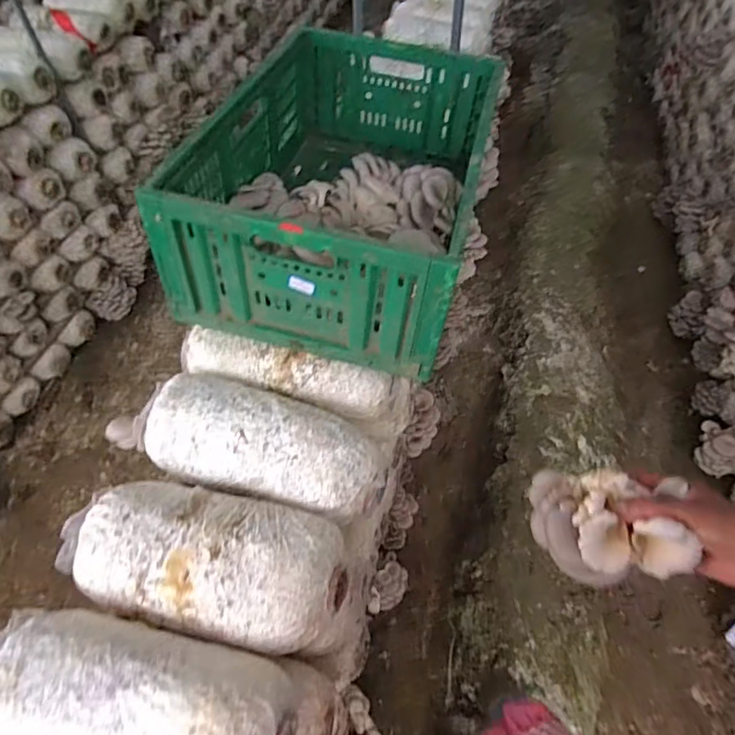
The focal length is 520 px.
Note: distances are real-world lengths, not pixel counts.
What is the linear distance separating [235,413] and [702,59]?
2.51m

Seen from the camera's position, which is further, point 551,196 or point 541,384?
point 551,196

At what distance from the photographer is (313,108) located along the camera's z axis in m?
1.07

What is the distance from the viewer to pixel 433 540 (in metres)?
1.45

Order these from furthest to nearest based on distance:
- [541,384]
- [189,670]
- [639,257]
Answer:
[639,257], [541,384], [189,670]

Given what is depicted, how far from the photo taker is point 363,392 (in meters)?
0.76

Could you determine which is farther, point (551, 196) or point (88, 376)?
point (551, 196)

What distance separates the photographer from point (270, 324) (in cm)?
75.1

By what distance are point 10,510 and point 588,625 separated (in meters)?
1.65

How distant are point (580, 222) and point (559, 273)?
0.36 metres

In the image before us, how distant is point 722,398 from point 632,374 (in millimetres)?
268

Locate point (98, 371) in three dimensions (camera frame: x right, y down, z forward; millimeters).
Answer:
(-1002, 14, 1924)

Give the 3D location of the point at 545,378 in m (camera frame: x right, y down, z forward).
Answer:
(0.555, 0.034, 1.605)

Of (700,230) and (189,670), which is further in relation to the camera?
(700,230)

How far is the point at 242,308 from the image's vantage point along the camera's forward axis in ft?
2.43

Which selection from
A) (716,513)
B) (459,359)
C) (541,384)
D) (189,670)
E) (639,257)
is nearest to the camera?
(716,513)

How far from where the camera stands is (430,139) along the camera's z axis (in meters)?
1.05

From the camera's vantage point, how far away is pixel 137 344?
202.6 cm

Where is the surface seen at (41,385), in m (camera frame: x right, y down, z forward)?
(-1.118, 0.061, 1.772)

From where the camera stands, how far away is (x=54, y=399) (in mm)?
1812

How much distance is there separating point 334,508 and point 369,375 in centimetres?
19.9

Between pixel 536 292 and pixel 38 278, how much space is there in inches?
65.93

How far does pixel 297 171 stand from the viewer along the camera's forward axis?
109.3cm
